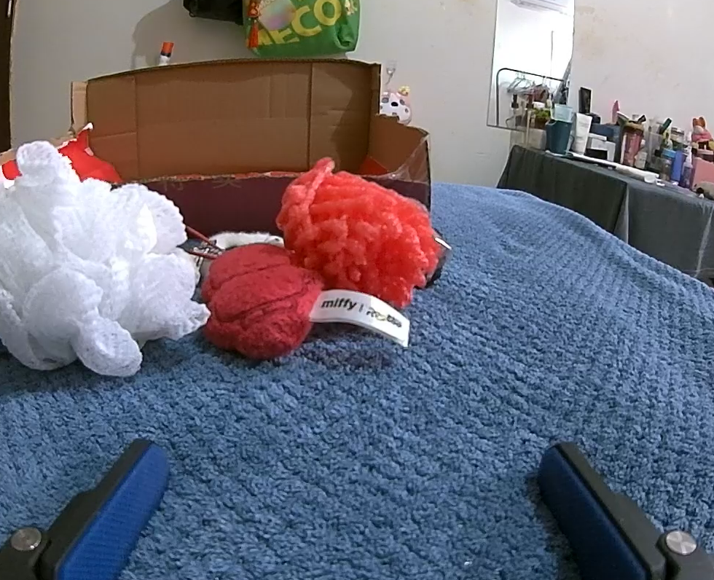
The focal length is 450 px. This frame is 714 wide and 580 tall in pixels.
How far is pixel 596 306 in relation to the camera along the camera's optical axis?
0.666 ft

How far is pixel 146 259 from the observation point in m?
0.127

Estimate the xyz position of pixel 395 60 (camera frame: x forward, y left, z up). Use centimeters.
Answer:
(127.6, -12.3, 72.5)

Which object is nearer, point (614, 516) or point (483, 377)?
point (614, 516)

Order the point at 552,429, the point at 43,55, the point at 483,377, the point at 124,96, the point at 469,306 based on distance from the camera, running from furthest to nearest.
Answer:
the point at 43,55, the point at 124,96, the point at 469,306, the point at 483,377, the point at 552,429

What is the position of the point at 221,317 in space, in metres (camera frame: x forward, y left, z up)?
(0.149, 0.047, -0.009)

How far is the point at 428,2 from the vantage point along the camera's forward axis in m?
1.200

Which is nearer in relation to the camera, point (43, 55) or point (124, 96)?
point (124, 96)

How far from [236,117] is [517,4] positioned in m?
1.245

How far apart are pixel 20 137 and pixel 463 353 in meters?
1.819

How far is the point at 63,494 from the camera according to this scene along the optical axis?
0.084 metres

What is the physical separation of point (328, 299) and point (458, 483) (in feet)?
0.251

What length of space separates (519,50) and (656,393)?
1471 millimetres

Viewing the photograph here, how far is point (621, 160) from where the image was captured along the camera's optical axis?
1239mm

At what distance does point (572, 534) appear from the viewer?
0.080 meters

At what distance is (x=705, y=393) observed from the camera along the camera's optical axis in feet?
0.441

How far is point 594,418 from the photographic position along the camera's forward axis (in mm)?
124
